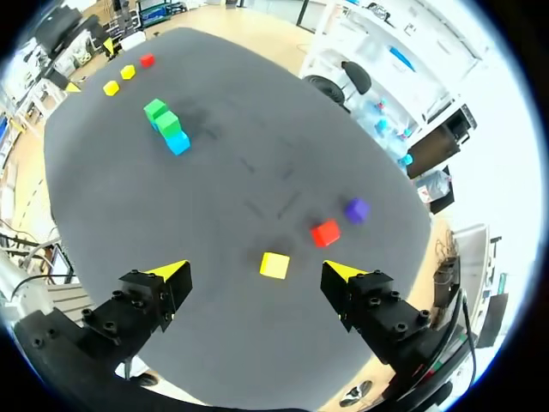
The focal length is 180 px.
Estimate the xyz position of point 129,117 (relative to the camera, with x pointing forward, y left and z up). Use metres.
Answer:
(0.284, 0.289, 0.179)

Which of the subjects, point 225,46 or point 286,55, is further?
point 286,55

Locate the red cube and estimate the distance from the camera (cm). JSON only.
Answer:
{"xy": [326, 232], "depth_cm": 25.2}

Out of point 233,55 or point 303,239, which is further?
point 233,55

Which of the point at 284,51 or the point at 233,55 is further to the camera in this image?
the point at 284,51

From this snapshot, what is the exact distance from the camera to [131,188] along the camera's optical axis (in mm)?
248

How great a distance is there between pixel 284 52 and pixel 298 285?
231.0 centimetres

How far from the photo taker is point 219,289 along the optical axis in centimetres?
23.3

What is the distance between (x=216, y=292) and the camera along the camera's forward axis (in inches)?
9.11

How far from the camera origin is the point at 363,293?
62 mm

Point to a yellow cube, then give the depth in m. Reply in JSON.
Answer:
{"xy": [274, 264], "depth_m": 0.228}

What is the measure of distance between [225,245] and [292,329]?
6.85 inches

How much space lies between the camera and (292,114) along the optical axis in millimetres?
346

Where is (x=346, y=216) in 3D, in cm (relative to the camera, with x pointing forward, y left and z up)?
(30.1, -15.2, -3.1)

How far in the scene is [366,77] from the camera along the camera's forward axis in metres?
0.780

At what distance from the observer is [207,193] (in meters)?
0.270

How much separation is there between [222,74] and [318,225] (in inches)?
15.71

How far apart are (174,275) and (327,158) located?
0.323m

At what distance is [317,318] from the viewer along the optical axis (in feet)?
0.797
